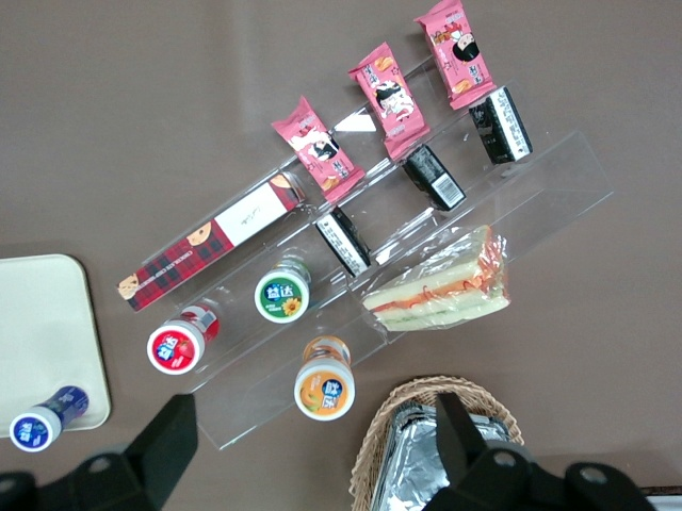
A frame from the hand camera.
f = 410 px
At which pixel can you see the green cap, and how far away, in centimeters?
[281, 294], 41.8 cm
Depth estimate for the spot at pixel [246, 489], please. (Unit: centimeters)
64.1
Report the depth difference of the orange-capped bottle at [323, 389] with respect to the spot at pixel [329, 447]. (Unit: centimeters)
-26.2
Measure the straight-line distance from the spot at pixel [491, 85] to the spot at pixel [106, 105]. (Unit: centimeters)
50.9
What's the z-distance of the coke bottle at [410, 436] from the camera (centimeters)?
No coke bottle in view.
